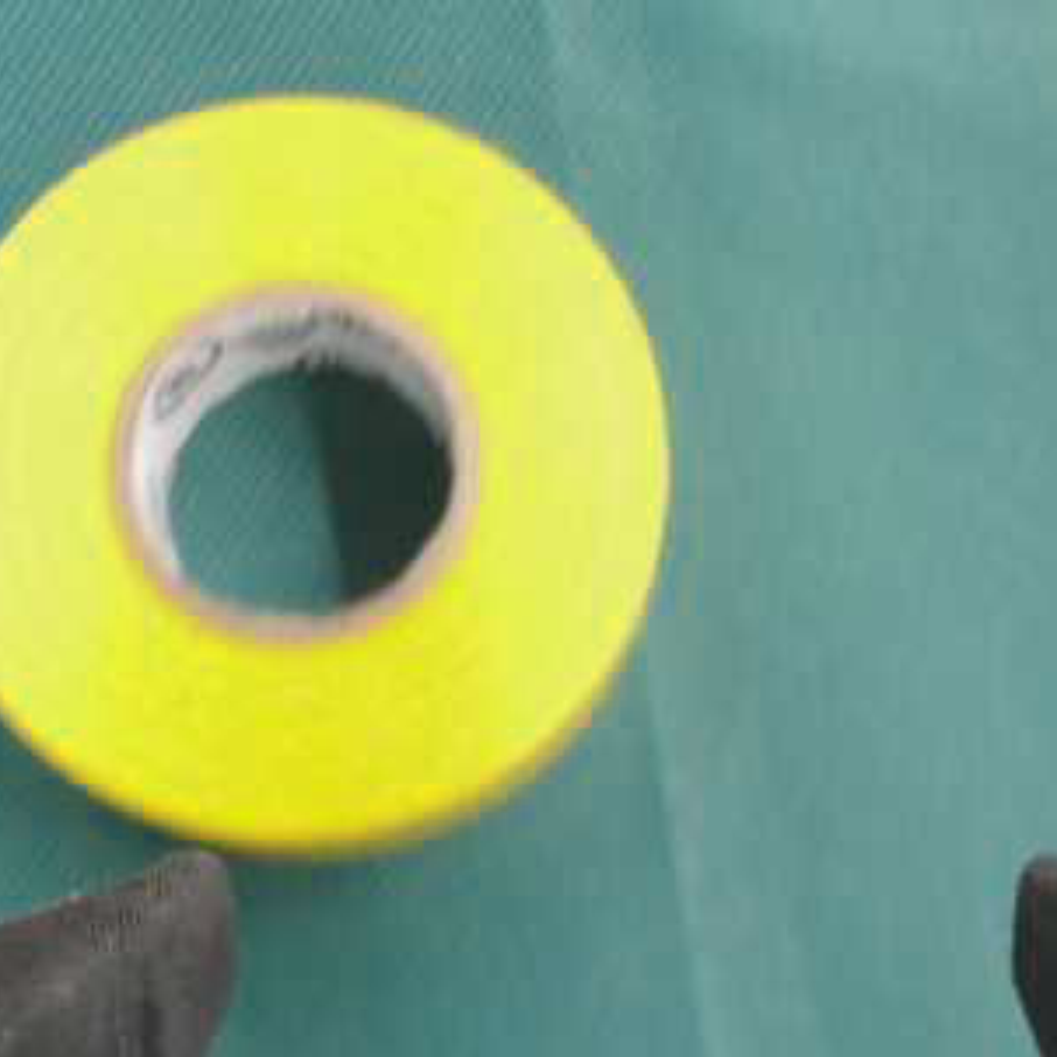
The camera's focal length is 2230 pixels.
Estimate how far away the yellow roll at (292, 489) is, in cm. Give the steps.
Physical size ≈ 7.6 cm
Endpoints: (292, 99), (292, 852)
Size in the image = 852 - 99 = 753 px
Distance from the camera = focal length × physical size / size in the image = 2230 × 7.6 / 753 = 22.5 cm
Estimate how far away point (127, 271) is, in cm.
22.3
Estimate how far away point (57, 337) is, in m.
0.22
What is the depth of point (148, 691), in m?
0.22
